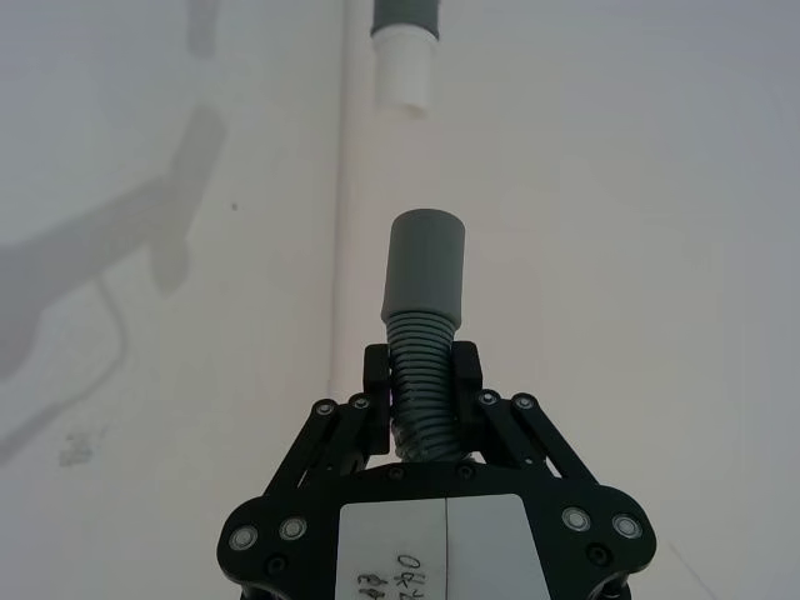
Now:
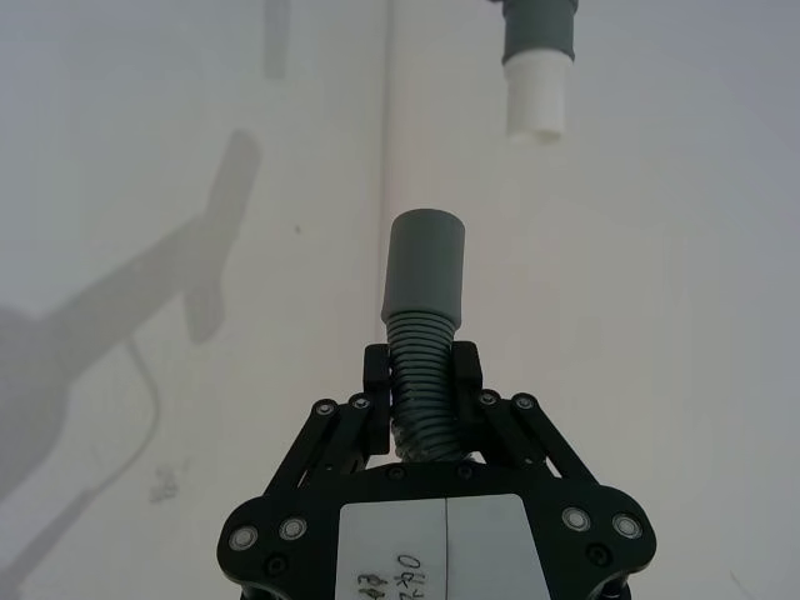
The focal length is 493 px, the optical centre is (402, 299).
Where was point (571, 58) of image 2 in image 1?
[435, 36]
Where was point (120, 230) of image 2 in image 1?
[11, 205]
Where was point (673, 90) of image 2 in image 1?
[620, 69]
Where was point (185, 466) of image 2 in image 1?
[100, 433]
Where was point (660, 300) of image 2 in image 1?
[606, 280]
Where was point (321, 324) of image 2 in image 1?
[258, 301]
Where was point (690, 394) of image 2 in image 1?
[634, 372]
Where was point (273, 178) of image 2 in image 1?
[192, 157]
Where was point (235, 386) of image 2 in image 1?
[156, 359]
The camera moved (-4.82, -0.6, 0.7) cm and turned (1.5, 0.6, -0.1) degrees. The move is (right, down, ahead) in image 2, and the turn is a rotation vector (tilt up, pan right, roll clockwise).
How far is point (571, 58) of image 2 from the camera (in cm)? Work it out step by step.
In image 1: (435, 36)
Lens distortion: small
Without the rotation = (435, 36) rotated by (-1.5, -0.6, 0.1) degrees = (430, 53)
Disparity in x = 430 - 571 = -141 px
Pixels from centre = 430 - 402 = 28 px
Depth = (focal length · move right - pixels from centre · move ahead) / disparity = (493 · (-4.82) - 28 · 0.7) / (-141) = (-2376.26 - 19.6) / (-141) = -2395.86 / (-141) = 17.0 cm
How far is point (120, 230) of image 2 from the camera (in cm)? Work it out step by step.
In image 1: (11, 205)
Lens distortion: small
Without the rotation = (11, 205) rotated by (-1.5, -0.6, 0.1) degrees = (5, 217)
Disparity in x = 5 - 120 = -115 px
Pixels from centre = 5 - 402 = -397 px
Depth = (focal length · move right - pixels from centre · move ahead) / disparity = (493 · (-4.82) - (-397) · 0.7) / (-115) = (-2376.26 - (-277.9)) / (-115) = -2098.36 / (-115) = 18.2 cm
